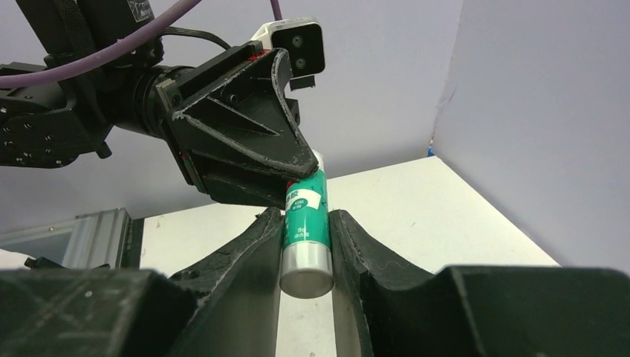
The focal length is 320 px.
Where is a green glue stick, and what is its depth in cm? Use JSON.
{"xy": [307, 280], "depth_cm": 11.4}
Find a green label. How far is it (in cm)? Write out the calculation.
Location: (307, 195)
Edges: (285, 209), (327, 209)
Apparent span = 327 - 285 = 42 px
Actual span ~ 1.8 cm
Depth = focal length * actual span / apparent span = 320 * 1.8 / 42 = 13.7 cm
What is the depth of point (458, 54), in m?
0.69
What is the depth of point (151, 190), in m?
0.67
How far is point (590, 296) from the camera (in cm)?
3.2
